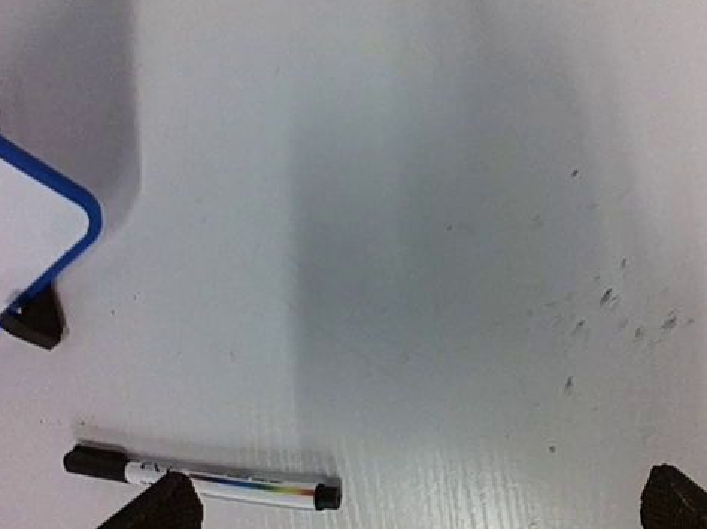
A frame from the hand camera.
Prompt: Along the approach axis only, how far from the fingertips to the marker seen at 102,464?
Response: 7.0 cm.

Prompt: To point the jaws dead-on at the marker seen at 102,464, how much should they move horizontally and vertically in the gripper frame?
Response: Left: 15.4 cm / down: 9.3 cm.

